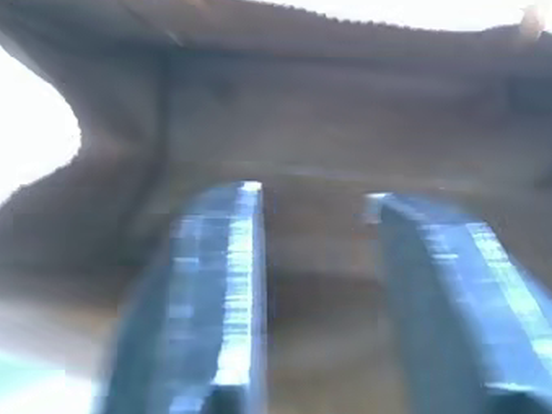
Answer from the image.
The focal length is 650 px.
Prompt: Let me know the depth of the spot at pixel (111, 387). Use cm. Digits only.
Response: 6.3

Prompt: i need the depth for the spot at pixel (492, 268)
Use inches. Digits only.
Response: 2.9

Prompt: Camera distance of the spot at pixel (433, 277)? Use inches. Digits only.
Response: 2.9

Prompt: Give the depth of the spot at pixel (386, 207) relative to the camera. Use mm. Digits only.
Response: 92

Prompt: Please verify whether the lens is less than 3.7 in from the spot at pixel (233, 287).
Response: Yes

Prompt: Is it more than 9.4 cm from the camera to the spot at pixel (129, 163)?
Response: Yes

